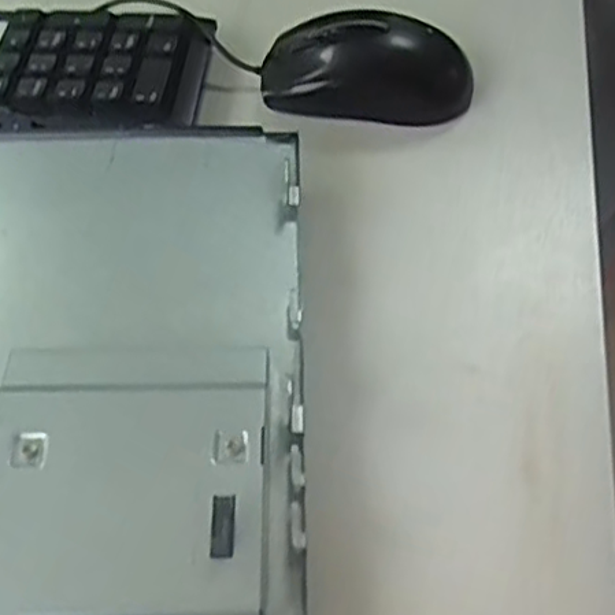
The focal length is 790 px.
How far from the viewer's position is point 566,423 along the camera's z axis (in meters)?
0.294

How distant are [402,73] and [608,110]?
1.990 feet

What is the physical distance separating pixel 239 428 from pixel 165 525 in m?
0.039

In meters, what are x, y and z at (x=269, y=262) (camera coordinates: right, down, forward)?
(-0.016, -0.018, 0.325)

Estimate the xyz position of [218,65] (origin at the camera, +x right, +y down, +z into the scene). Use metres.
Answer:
(-0.046, -0.126, 0.421)

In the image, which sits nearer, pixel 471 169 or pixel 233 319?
pixel 233 319

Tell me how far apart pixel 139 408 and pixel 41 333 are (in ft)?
0.185

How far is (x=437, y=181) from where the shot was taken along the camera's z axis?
1.222ft

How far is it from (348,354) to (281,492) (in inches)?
2.96

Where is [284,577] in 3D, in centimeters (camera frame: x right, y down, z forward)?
(-0.7, 8.6, 25.0)

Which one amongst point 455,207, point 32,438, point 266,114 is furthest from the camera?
point 266,114

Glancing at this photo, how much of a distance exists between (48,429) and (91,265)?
82mm

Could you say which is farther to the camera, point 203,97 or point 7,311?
point 203,97

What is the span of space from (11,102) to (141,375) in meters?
0.182

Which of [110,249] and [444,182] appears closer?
[110,249]

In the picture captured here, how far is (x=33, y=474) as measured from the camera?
25.4 centimetres

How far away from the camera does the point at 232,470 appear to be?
25.3cm

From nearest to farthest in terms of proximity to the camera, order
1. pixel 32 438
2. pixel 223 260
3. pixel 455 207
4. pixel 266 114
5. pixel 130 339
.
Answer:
pixel 32 438, pixel 130 339, pixel 223 260, pixel 455 207, pixel 266 114

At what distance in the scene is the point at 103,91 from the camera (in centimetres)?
38.8

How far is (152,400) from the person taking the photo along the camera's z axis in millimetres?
270

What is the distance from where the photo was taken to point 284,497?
26.3 cm

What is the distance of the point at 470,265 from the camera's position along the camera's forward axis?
34.2cm

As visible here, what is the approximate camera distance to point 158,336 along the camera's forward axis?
11.64 inches
